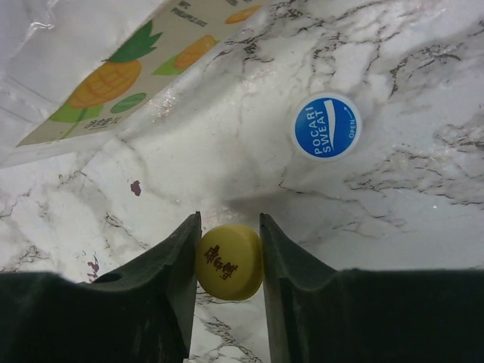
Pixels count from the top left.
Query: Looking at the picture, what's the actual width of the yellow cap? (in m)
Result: 0.027 metres
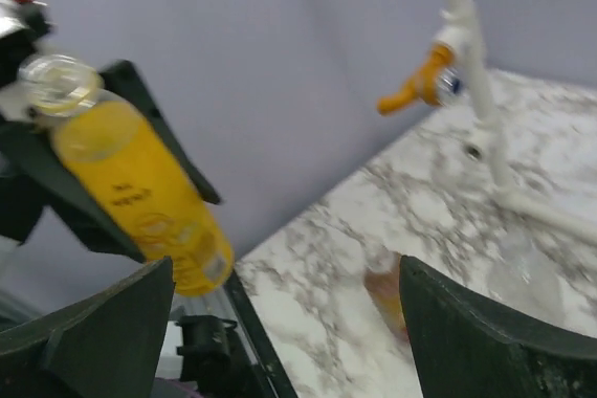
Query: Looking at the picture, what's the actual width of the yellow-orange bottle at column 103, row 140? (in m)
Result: 0.049 metres
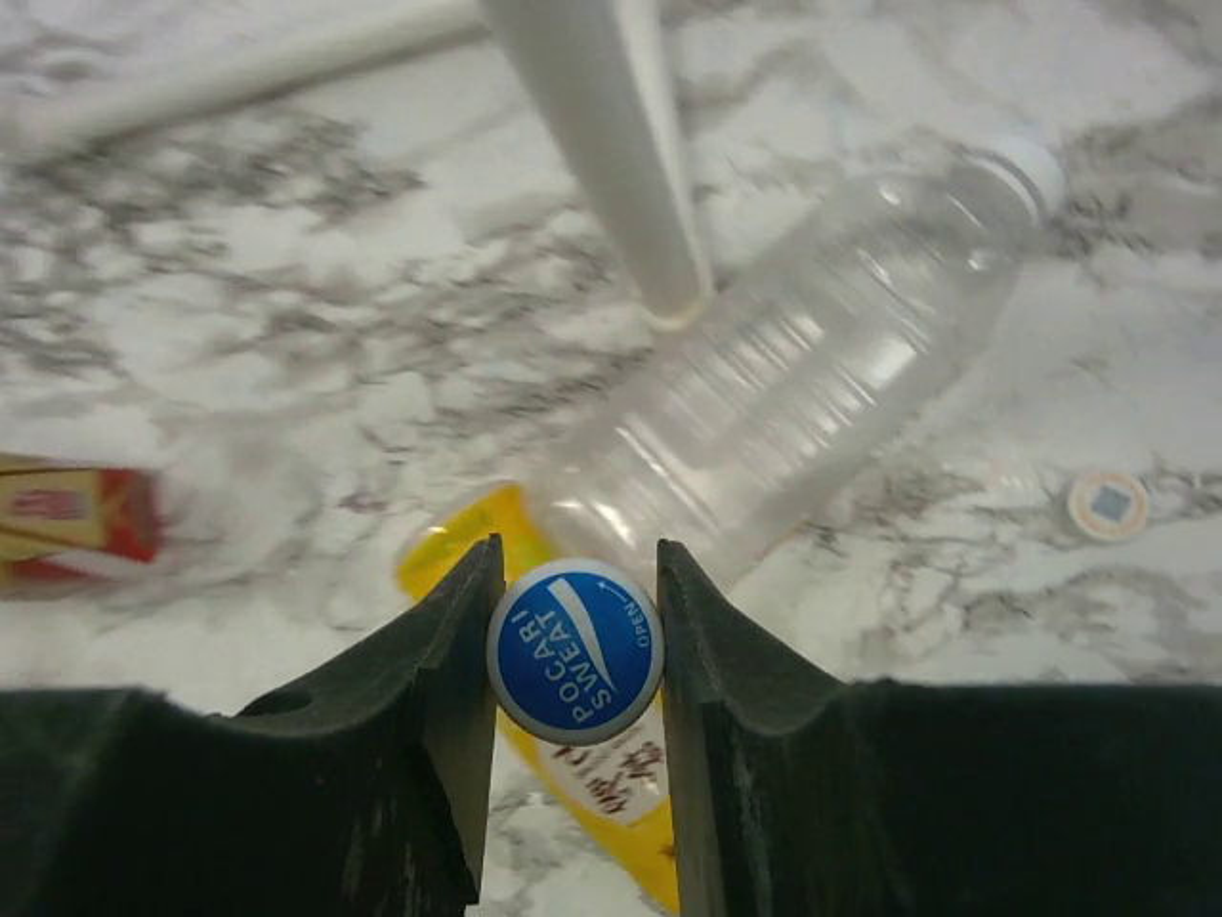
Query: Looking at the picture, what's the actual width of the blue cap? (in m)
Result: 0.029 metres
